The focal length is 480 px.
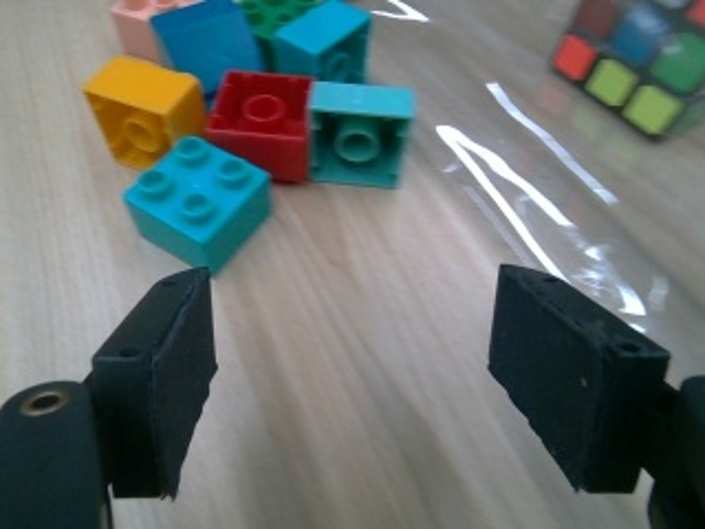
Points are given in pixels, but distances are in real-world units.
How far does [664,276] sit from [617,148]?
0.056 m

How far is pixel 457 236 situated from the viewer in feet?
0.525

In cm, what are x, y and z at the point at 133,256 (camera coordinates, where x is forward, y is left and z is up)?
(14.6, 6.9, 0.2)

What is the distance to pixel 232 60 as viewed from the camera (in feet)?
0.560

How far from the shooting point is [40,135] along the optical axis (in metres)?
0.172

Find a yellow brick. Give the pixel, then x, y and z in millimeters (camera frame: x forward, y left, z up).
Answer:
[137, 109], at (140, 65, 47)

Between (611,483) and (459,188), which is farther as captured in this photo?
(459,188)

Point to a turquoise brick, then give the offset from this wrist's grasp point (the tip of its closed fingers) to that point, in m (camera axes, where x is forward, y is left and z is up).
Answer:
(360, 131), offset (0.038, -0.003, 0.048)

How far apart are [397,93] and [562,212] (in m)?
0.070

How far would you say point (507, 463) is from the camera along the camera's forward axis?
4.84 inches

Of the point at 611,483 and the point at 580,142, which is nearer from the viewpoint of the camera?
the point at 611,483

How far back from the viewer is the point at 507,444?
125mm

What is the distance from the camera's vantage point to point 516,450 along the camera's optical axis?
12.5 cm

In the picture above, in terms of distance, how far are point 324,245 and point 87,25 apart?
6.50 inches

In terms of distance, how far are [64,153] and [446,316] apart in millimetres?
146

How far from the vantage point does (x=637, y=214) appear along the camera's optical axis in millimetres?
171

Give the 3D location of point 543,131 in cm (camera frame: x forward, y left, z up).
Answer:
(19.1, -7.3, 5.1)

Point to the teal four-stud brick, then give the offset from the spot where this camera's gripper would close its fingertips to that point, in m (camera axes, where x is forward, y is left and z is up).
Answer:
[199, 201], offset (0.022, 0.043, 0.025)

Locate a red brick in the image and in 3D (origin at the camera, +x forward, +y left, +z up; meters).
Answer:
(261, 122), at (0.152, 0.030, 0.046)

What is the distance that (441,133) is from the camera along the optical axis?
7.35 inches
